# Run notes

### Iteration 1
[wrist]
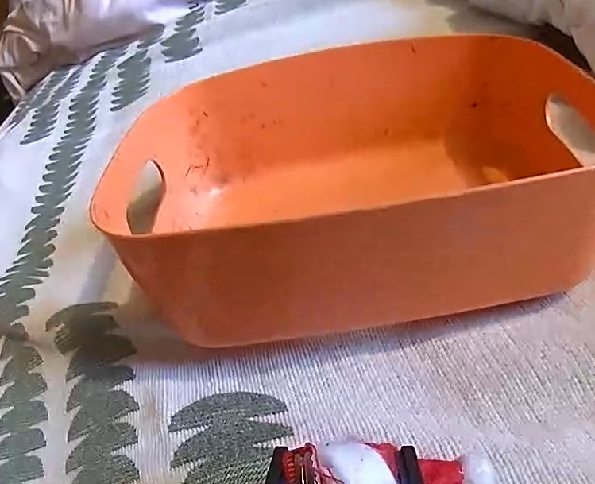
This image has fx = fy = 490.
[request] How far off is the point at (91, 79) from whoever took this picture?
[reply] I'd say 60.3 centimeters.
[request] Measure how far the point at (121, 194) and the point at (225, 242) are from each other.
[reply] Just about 7.3 centimeters.

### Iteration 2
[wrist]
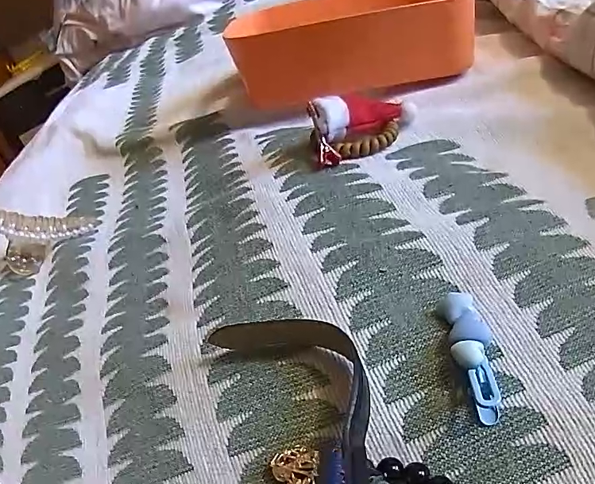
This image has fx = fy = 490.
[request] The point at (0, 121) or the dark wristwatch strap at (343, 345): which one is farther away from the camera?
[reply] The more distant is the point at (0, 121).
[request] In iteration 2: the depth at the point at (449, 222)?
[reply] Looks like 22.1 centimeters.
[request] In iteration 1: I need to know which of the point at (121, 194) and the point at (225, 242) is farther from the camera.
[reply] That would be the point at (121, 194).
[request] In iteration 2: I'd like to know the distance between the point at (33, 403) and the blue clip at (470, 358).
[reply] Approximately 23.5 centimeters.
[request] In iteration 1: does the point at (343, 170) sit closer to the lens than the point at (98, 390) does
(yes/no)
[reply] no
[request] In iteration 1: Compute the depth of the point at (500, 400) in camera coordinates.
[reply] I'd estimate 15.3 centimeters.
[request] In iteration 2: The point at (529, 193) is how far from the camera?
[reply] About 22.9 centimeters.
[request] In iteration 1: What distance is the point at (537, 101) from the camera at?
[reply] Its depth is about 22.0 centimeters.
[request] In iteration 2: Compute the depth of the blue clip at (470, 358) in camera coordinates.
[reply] Depth: 15.9 centimeters.
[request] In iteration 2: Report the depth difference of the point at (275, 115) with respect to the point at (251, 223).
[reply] Around 12.2 centimeters deeper.
